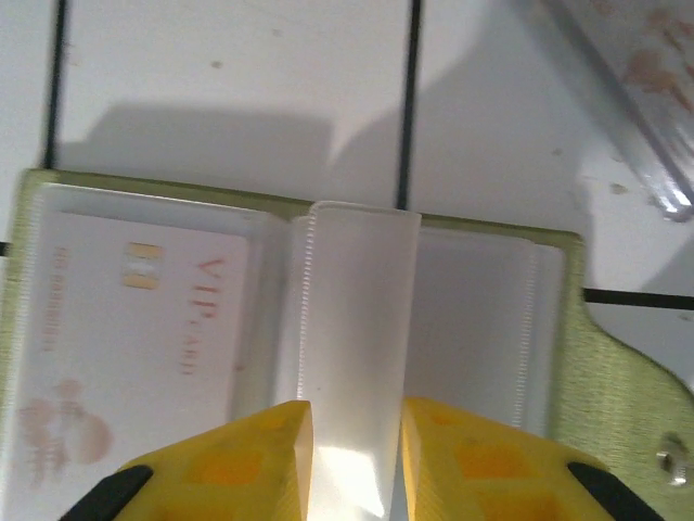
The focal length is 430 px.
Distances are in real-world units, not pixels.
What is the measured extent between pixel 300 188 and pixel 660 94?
0.324ft

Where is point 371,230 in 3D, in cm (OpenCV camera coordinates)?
(0.6, -0.8, 9.8)

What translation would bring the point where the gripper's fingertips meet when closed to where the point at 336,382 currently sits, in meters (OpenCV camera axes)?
(-0.004, -0.007, 0.007)

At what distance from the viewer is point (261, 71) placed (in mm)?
121

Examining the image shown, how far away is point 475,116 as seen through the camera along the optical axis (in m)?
0.123

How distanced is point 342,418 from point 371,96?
8.7 centimetres

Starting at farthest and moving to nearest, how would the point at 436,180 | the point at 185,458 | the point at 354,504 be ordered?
the point at 436,180 > the point at 354,504 > the point at 185,458

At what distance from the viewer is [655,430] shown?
0.399ft

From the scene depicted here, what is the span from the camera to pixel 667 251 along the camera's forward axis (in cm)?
12.4

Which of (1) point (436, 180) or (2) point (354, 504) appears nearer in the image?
(2) point (354, 504)

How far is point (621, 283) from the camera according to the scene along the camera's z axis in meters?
0.124

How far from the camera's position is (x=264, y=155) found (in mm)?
121

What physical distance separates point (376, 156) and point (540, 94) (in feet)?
0.168

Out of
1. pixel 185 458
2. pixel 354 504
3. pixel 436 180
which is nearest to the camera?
pixel 185 458

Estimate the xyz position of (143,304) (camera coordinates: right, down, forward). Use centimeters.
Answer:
(-5.2, 1.0, 10.9)

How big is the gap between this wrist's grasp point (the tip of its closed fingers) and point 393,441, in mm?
13

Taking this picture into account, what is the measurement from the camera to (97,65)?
0.120 metres

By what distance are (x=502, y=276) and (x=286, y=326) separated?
0.206ft

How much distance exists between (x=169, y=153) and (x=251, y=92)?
0.094 feet

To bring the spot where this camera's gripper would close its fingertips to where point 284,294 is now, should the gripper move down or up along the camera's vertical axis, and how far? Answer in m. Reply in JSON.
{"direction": "up", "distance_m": 0.026}

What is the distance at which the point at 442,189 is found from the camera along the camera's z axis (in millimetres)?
122

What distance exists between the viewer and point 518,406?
0.121m

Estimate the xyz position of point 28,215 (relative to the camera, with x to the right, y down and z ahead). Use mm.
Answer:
(-89, -14, 118)

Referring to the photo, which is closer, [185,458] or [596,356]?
[185,458]

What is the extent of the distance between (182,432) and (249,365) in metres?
0.023

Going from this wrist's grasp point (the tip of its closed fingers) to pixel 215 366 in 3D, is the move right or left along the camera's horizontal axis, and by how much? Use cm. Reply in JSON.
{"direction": "left", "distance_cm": 3.6}

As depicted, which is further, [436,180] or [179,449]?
[436,180]
